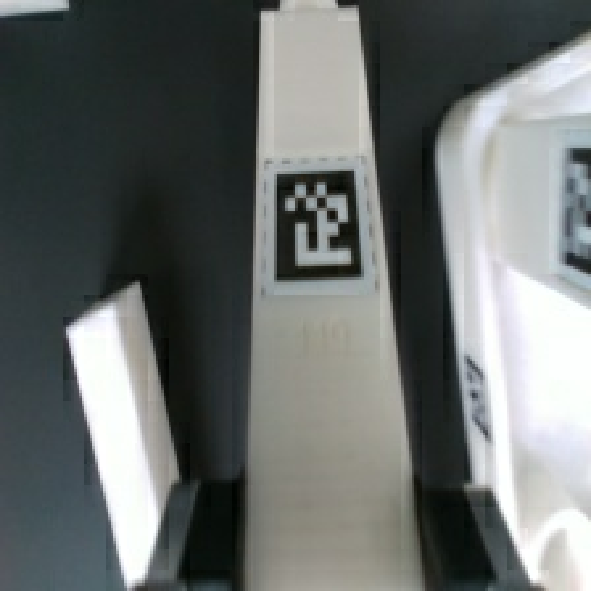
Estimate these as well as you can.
Give the depth of the spot at (x=439, y=201) relative to the camera. No need to be exact.

8 inches

Is the spot at (x=499, y=32) in front of the spot at (x=373, y=465), as seen from the camera?

nope

In this picture, how far from the camera is the spot at (x=125, y=135)? No need to be exact.

7 inches

What distance is the spot at (x=457, y=389) from the camera at? No need to be exact.

8 inches

Give an estimate of the distance between the spot at (x=457, y=389) and the spot at (x=146, y=328). No need to be exact.

6 inches

how far away is the spot at (x=146, y=328) from the camera in this shot
No need to be exact.

8 inches

Please verify whether the lens is less than 20 inches from the spot at (x=436, y=463).

yep

